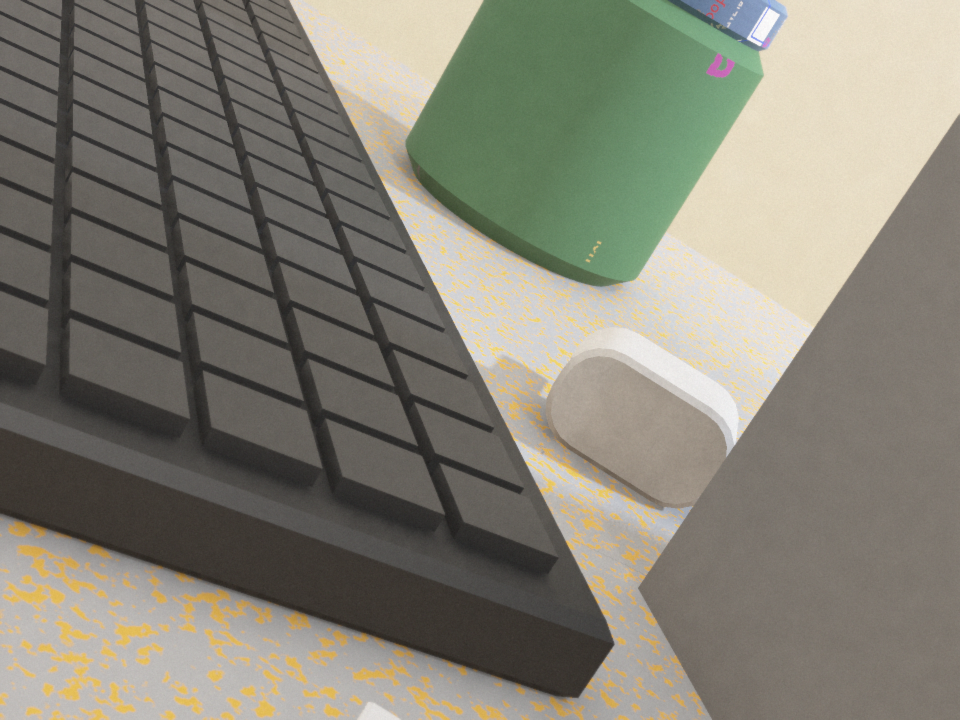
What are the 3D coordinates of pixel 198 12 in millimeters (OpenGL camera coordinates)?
(-80, 99, -424)

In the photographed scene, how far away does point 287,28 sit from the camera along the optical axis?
0.460 metres

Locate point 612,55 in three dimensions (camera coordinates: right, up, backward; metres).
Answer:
(0.037, 0.084, -0.412)

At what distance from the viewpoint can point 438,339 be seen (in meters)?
0.269

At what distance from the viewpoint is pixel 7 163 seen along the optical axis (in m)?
0.233

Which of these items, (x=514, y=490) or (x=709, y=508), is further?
(x=709, y=508)

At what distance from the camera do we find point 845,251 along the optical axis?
341.9cm

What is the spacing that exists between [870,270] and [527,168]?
193 mm

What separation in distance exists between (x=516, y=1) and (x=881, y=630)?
0.262m

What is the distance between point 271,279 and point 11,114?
0.170ft

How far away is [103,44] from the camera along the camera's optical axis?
1.071ft

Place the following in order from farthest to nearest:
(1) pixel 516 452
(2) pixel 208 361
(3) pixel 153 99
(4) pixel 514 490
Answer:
1. (3) pixel 153 99
2. (1) pixel 516 452
3. (4) pixel 514 490
4. (2) pixel 208 361

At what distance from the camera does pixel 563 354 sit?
0.370 m

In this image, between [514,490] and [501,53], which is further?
[501,53]

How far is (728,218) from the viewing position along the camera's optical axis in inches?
138.94

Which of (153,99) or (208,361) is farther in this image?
(153,99)

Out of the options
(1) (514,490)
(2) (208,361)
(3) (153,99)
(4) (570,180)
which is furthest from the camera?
(4) (570,180)

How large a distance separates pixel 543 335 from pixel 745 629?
0.496 feet

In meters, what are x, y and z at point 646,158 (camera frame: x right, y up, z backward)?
(0.047, 0.057, -0.425)

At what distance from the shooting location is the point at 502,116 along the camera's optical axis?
1.391 ft

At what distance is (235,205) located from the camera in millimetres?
277

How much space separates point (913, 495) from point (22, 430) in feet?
0.401

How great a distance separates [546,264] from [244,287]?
20.6cm
